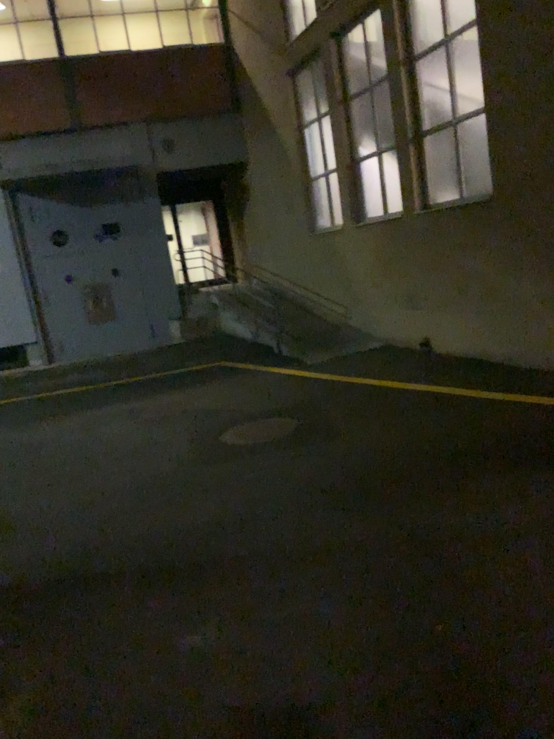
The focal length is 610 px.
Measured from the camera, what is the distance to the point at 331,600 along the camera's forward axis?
8.92 ft

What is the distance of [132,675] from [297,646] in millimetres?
661

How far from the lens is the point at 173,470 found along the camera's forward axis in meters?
4.97

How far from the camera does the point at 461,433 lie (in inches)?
183

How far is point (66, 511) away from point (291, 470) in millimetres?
1645

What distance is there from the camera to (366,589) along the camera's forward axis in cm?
277

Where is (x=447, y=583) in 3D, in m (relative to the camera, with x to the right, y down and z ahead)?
(0.76, 0.98, 2.71)

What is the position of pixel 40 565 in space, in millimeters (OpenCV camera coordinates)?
(-1362, 1183, 3549)

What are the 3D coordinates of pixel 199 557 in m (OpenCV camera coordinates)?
(-0.42, 1.08, 3.37)

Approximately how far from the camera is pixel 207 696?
7.36 ft

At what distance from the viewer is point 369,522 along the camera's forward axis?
11.3ft

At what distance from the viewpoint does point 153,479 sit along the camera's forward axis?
4848mm

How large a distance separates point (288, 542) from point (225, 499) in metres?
0.91

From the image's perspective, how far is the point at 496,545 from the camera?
9.70 ft

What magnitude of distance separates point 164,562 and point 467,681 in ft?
5.89

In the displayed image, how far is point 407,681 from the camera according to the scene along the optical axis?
2141 millimetres
